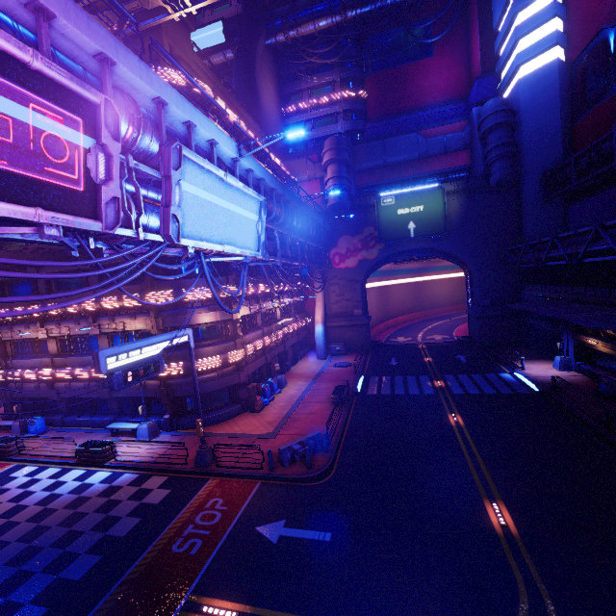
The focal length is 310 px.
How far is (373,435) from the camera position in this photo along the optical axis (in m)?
17.8

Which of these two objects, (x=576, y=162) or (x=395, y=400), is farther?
(x=576, y=162)

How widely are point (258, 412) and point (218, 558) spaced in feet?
38.7

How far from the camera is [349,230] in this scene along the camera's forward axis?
37969 mm

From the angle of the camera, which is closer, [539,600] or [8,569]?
[539,600]

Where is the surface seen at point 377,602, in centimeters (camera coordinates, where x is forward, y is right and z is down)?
(860, 195, 821)

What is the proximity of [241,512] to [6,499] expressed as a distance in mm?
12602

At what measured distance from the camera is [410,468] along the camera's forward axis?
1444 centimetres

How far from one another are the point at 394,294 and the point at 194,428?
153 ft

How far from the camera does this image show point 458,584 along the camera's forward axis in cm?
884

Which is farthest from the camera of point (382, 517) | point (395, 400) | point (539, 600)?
point (395, 400)

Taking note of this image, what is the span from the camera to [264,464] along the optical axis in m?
15.7

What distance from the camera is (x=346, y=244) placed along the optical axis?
3825 centimetres

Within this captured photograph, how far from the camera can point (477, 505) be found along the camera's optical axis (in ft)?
38.4

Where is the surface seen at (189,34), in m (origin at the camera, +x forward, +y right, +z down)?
(23.42, -9.04, -20.82)

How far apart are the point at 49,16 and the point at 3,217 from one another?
4697 mm

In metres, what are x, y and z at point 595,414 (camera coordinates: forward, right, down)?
(16.53, 15.42, 5.71)

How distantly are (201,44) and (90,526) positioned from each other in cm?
5740

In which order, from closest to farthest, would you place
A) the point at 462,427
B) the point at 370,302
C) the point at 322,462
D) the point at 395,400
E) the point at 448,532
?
the point at 448,532, the point at 322,462, the point at 462,427, the point at 395,400, the point at 370,302

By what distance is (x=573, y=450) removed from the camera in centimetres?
1447

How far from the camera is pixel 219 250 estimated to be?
486 inches

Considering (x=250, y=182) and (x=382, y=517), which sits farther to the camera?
(x=250, y=182)

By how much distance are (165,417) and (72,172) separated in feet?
58.9
